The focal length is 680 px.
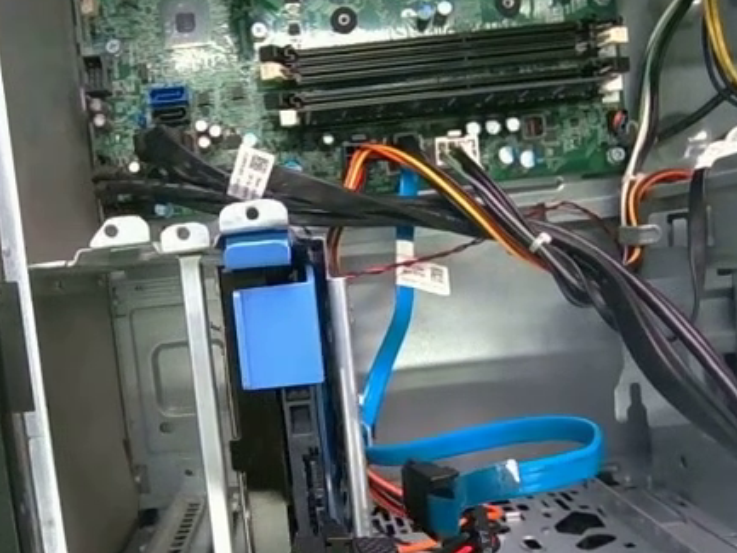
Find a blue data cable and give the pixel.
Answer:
[508,468]

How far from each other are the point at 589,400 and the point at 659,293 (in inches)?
4.13

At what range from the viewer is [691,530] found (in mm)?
286

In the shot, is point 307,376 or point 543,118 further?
point 543,118

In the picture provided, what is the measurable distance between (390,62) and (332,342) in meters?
0.17

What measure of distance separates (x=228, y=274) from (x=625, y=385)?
188 millimetres

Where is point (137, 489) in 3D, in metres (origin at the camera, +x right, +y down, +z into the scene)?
(-0.113, 0.104, 0.315)

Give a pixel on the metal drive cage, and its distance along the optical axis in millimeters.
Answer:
(152, 404), 321 millimeters

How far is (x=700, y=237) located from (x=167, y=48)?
237mm

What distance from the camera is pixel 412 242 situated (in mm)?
278

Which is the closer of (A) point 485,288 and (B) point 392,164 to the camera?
(B) point 392,164

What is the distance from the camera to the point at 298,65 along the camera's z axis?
12.05 inches

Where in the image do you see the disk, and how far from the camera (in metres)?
[271,339], 0.173 metres

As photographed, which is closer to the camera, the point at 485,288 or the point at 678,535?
the point at 678,535

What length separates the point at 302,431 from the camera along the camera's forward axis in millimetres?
180

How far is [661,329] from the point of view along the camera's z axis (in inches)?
9.78

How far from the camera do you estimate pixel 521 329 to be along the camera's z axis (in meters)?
0.34

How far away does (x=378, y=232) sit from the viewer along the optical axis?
30.6 cm

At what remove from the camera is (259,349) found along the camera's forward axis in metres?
0.17

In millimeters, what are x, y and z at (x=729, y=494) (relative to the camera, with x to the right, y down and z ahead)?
(144, 88, 282)
